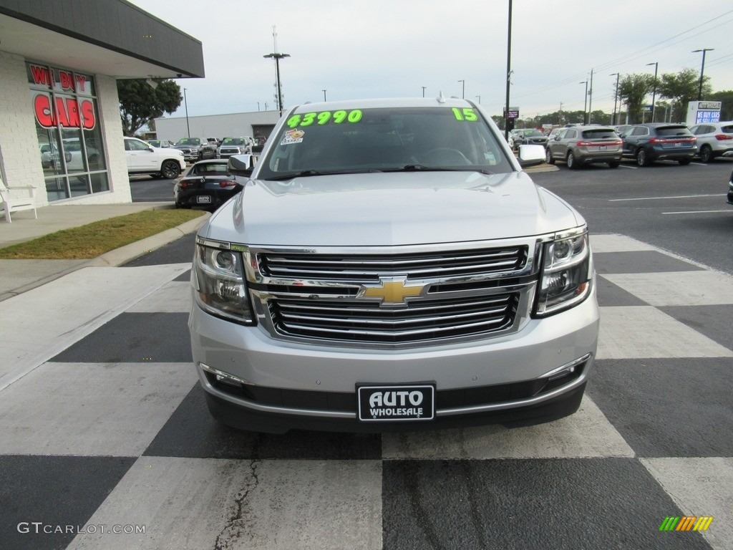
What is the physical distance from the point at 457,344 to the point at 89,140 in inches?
649

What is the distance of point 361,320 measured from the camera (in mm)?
2469

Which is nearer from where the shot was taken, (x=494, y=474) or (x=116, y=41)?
(x=494, y=474)

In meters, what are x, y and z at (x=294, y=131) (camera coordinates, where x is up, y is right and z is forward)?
(1.06, -0.53, 4.26)

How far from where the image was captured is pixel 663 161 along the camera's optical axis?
2444 centimetres

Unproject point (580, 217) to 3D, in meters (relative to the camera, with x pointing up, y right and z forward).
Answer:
(0.28, 1.04, 2.79)

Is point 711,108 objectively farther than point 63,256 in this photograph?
Yes

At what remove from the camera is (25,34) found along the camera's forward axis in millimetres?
11133

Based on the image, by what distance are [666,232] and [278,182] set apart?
748 centimetres

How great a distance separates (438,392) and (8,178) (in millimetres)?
13640

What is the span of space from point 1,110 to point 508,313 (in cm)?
1379

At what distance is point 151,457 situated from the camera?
3.03m

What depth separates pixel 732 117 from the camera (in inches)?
2849

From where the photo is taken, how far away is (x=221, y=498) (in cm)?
267

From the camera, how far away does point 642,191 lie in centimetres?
1491

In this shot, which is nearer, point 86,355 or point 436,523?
point 436,523

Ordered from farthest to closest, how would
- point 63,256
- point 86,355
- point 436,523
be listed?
point 63,256 → point 86,355 → point 436,523

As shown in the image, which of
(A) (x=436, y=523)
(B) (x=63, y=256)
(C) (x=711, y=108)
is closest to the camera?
(A) (x=436, y=523)

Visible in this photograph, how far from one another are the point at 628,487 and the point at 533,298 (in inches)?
39.9

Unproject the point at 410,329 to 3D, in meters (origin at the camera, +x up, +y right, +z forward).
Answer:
(-0.24, 0.19, 2.47)

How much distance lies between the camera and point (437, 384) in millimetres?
2402

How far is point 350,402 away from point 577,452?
1.31m

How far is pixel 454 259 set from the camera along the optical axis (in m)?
2.43
